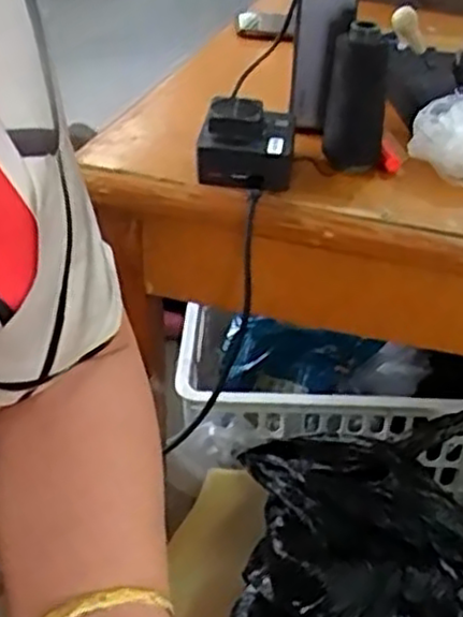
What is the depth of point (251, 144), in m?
0.568
